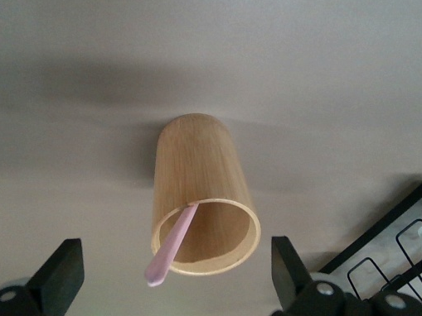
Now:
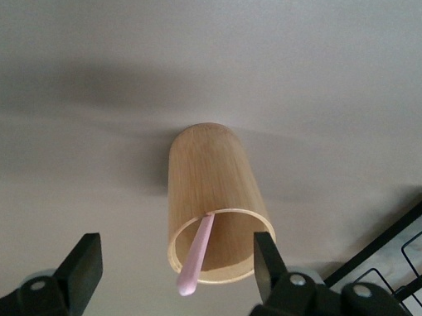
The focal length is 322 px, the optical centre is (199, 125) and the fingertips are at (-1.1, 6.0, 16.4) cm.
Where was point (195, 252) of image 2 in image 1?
[168, 243]
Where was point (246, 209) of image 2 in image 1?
[229, 199]
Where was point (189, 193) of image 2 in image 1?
[172, 183]
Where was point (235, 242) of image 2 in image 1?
[222, 233]
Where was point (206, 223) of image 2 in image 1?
[187, 214]
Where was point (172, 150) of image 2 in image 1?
[159, 142]
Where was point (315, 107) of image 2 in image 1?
[307, 97]
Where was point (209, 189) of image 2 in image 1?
[192, 179]
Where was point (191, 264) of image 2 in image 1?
[162, 255]
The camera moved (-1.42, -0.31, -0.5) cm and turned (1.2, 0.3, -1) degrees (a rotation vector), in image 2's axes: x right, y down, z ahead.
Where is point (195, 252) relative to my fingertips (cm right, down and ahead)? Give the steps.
Same point in image 1: (168, 243)
Lens distortion: small
Without the rotation = (168, 243) rotated by (-1.2, -0.3, 1) degrees = (164, 250)
Shift in x = 164 − 195 = -31 px
Pixels from centre = 164 − 199 = -35 px
Depth = (focal length × move right − pixels from centre × move ahead) / shift = (322 × (-1.42) − (-35) × (-0.5)) / (-31) = (-457.24 − 17.5) / (-31) = -474.74 / (-31) = 15.3 cm
Right of the camera = (x − centre x) × depth / focal length = (195 − 199) × 15.3 / 322 = -0.2 cm
Down from the camera = (y − centre y) × depth / focal length = (252 − 125) × 15.3 / 322 = 6.0 cm
Offset = (right, down, depth) − fingertips = (-0.2, 6.0, 15.3) − (-1.1, 6.0, 16.4) = (0.9, 0.0, -1.1) cm
Between the fingers? yes
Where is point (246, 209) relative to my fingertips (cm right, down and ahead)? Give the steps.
Same point in image 1: (229, 199)
Lens distortion: small
Without the rotation = (229, 199) rotated by (-1.2, -0.3, 1) degrees = (226, 207)
Shift in x = 226 − 246 = -20 px
Pixels from centre = 226 − 199 = 27 px
Depth = (focal length × move right − pixels from centre × move ahead) / shift = (322 × (-1.42) − 27 × (-0.5)) / (-20) = (-457.24 − (-13.5)) / (-20) = -443.74 / (-20) = 22.2 cm
Right of the camera = (x − centre x) × depth / focal length = (246 − 199) × 22.2 / 322 = 3.2 cm
Down from the camera = (y − centre y) × depth / focal length = (209 − 125) × 22.2 / 322 = 5.8 cm
Offset = (right, down, depth) − fingertips = (3.2, 5.8, 22.2) − (-1.1, 6.0, 16.4) = (4.3, -0.2, 5.8) cm
Between the fingers? no
